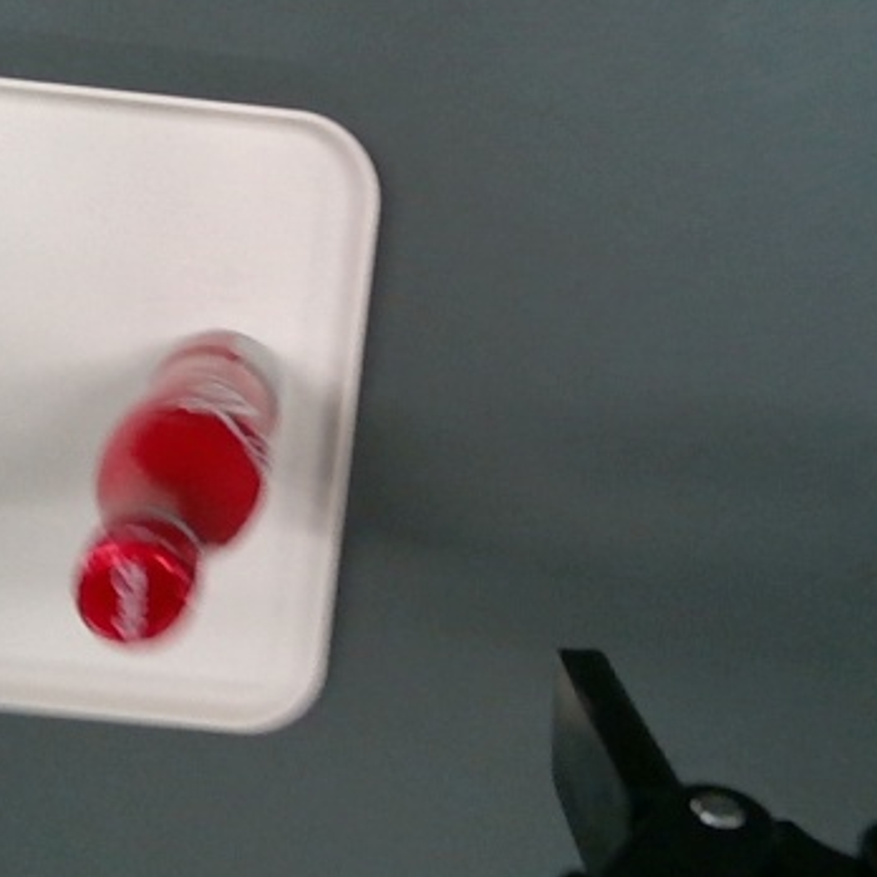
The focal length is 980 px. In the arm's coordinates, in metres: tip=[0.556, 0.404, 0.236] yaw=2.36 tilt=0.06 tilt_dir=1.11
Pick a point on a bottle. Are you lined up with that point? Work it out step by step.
Bottle: at (182, 475)
Spot straight below the gripper: (286, 353)
Error right in the picture ~ -0.028 m
Error up in the picture ~ -0.010 m
Picture right, in the arm's axes = (cos(yaw), sin(yaw)) = (cos(2.36), sin(2.36)) = (-0.710, 0.704)
Picture up, in the arm's axes = (-sin(yaw), cos(yaw)) = (-0.704, -0.710)
Move = error right * picture right + error up * picture up = -0.028 * (-0.710, 0.704) + (-0.010) * (-0.704, -0.710) = (0.027, -0.013) m
New position = tip + move = (0.556, 0.404) + (0.027, -0.013) = (0.583, 0.391) m
Distance to move = sqrt(0.027**2 + (-0.013)**2) = 0.030 m
Lined up (within 0.02 m)? 0.030 >= 0.02, so no
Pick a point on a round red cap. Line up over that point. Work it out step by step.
Round red cap: at (137, 573)
Spot straight below the gripper: (286, 353)
Error right in the picture ~ -0.035 m
Error up in the picture ~ -0.021 m
Picture right, in the arm's axes = (cos(yaw), sin(yaw)) = (cos(2.36), sin(2.36)) = (-0.710, 0.704)
Picture up, in the arm's axes = (-sin(yaw), cos(yaw)) = (-0.704, -0.710)
Move = error right * picture right + error up * picture up = -0.035 * (-0.710, 0.704) + (-0.021) * (-0.704, -0.710) = (0.040, -0.010) m
New position = tip + move = (0.556, 0.404) + (0.040, -0.010) = (0.596, 0.394) m
Distance to move = sqrt(0.040**2 + (-0.010)**2) = 0.041 m
Lined up before the move (within 0.02 m)? 0.041 >= 0.02, so no
